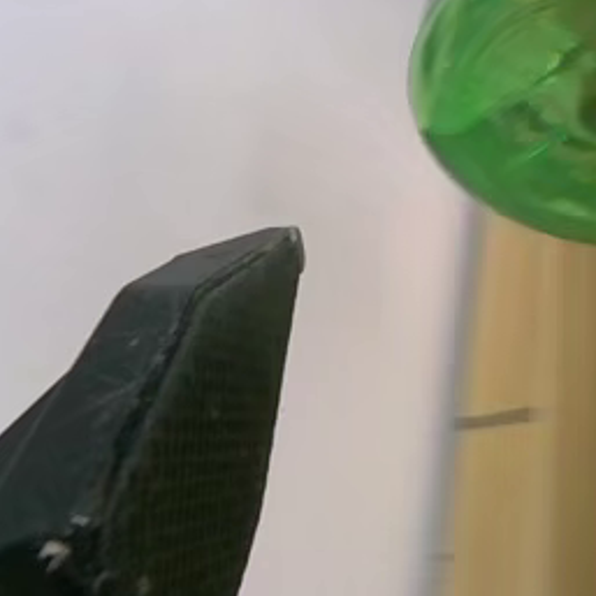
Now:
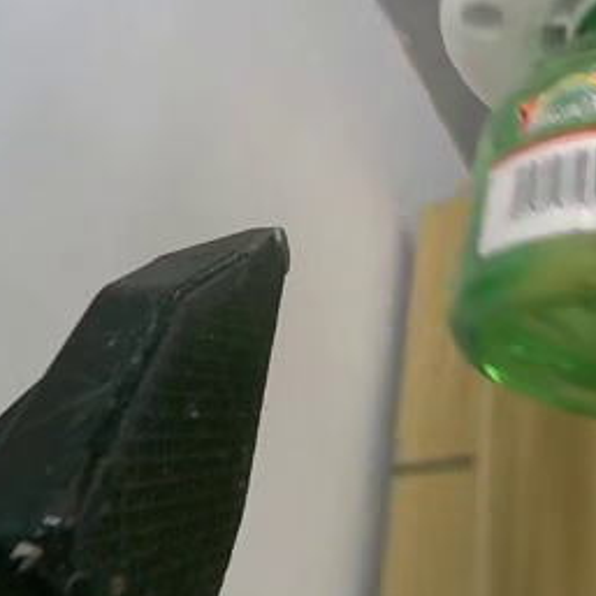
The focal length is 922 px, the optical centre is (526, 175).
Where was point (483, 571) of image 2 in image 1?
[550, 519]
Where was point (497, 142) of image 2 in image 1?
moved
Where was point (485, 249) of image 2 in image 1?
moved
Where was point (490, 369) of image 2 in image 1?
moved
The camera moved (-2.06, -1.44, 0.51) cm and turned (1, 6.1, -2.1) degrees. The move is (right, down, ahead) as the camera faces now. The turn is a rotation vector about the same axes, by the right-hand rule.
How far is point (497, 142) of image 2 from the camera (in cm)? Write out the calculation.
Same point in image 1: it moved, so can't triangulate
Depth by eye ≈ 9.9 cm
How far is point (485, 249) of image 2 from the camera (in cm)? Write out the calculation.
Same point in image 1: it moved, so can't triangulate
Depth by eye ≈ 9.2 cm
